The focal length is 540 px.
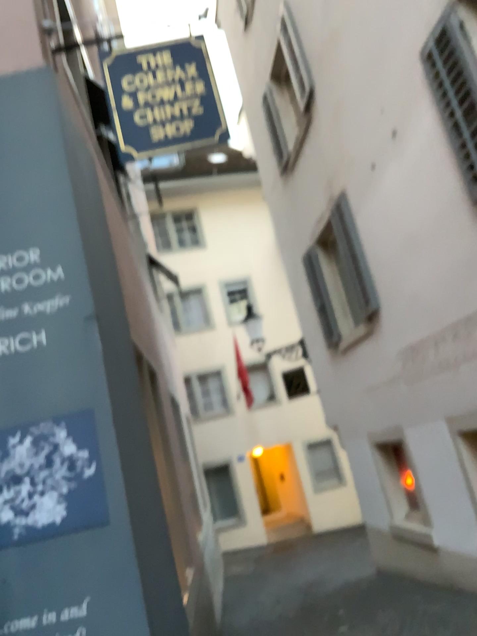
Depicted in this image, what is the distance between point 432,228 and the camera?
15.7 ft

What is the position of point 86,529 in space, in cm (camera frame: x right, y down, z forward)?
(-65, 94, 232)

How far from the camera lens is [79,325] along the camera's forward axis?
2582 mm

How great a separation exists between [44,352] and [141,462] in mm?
780

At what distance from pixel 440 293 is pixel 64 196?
346cm

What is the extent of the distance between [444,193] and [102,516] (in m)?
3.69

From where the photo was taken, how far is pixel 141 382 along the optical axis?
15.1ft

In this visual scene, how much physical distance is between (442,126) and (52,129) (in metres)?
3.03

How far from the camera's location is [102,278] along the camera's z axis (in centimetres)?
294

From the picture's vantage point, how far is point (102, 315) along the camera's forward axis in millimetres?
2699

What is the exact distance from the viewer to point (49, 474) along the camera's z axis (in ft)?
7.82

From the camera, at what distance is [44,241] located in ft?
8.95

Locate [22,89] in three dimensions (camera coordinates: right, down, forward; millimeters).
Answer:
(-1189, -1227, 2979)

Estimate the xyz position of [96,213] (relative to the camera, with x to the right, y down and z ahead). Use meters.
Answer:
(-0.87, -0.61, 3.34)

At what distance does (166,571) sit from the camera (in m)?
2.85

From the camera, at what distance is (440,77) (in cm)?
416

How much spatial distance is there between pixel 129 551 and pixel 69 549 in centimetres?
26
